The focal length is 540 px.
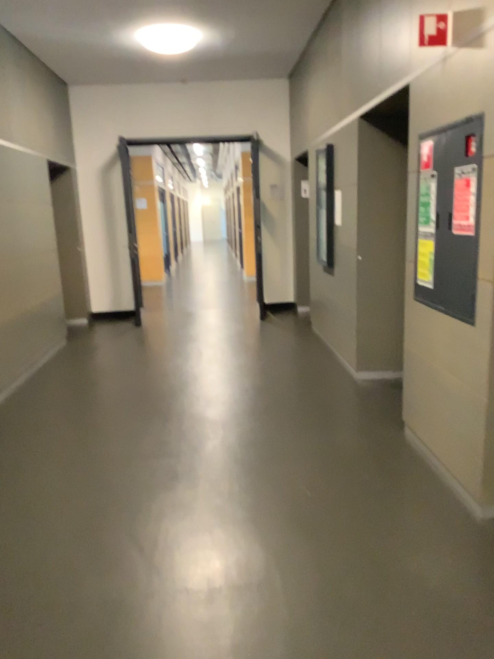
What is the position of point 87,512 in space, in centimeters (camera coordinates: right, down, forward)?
(-80, 92, 268)

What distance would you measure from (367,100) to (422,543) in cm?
278

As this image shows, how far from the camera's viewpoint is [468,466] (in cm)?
254

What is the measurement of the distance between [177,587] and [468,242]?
1.90 meters

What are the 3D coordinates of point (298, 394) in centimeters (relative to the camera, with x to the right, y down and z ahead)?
(40, 53, 428)

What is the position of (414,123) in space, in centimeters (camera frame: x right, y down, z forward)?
(92, -113, 299)

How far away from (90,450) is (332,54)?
388 centimetres

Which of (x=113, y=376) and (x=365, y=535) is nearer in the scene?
(x=365, y=535)

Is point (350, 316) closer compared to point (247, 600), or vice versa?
point (247, 600)

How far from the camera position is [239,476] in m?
2.98

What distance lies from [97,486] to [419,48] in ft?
9.34

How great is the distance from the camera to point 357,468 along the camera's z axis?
3012mm

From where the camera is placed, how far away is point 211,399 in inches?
168

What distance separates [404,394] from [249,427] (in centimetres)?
104

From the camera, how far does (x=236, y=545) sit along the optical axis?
7.77 ft

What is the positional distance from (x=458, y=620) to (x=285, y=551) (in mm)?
717

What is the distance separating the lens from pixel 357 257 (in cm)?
435

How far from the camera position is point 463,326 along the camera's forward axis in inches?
98.0

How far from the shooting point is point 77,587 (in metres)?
2.15

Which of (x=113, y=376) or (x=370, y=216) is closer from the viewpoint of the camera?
(x=370, y=216)

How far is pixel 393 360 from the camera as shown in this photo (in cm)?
445

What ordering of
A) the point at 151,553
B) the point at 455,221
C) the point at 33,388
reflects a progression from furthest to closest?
the point at 33,388
the point at 455,221
the point at 151,553

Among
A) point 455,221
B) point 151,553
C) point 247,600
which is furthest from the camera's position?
point 455,221
